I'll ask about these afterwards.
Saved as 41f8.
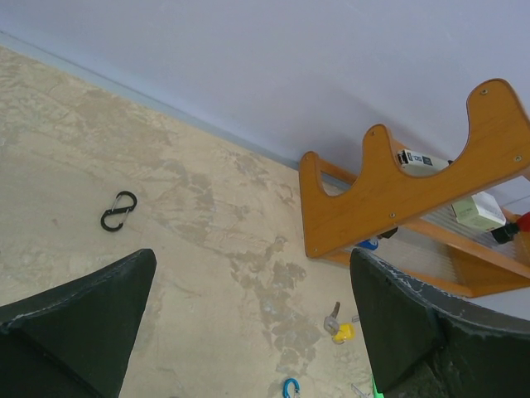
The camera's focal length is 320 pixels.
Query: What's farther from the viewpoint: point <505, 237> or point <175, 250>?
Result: Point <505, 237>.
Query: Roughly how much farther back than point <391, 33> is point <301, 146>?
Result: 171 mm.
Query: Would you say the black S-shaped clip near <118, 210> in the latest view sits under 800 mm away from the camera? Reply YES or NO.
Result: YES.
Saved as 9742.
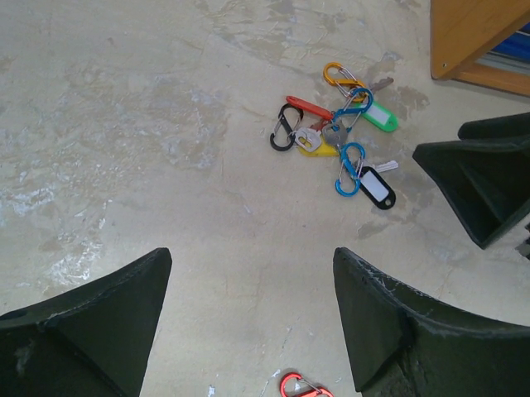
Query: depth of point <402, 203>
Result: 315 mm.
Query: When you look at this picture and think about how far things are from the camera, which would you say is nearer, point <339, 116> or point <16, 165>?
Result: Point <16, 165>.
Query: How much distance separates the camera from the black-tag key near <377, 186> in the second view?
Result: 310 mm.
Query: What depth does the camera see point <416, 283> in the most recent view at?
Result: 304 mm.
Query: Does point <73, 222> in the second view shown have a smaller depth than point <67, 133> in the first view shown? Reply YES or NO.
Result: YES.
